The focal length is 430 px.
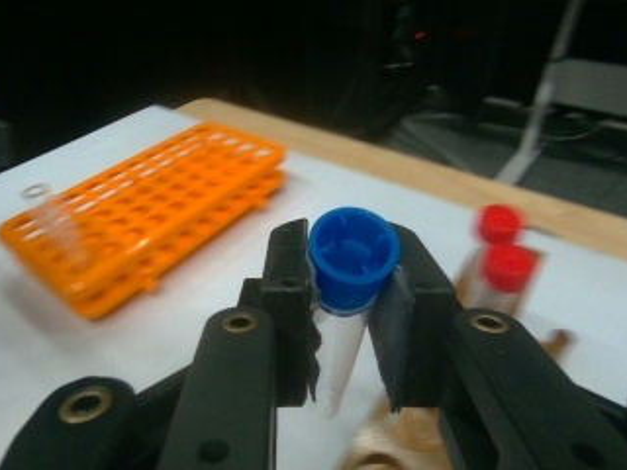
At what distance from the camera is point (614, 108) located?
1427 mm

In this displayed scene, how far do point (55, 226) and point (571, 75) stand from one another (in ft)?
5.391

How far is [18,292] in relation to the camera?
345 millimetres

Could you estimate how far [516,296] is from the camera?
18.3 cm

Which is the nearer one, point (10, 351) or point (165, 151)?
point (10, 351)

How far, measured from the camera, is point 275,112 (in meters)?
1.701

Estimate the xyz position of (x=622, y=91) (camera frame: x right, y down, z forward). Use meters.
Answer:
(0.984, -0.461, 1.388)

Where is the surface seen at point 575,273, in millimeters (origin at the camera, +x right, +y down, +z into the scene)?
(213, 31, 353)

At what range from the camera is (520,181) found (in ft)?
5.112

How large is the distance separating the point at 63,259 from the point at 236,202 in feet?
0.509

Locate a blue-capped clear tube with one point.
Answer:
(349, 284)

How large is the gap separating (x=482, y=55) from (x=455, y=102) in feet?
0.898

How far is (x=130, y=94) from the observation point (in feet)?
4.221

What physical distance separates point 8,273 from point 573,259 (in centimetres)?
48.7

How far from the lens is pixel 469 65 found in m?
1.651

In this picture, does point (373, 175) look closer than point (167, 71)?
Yes

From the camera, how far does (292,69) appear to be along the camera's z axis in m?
1.573
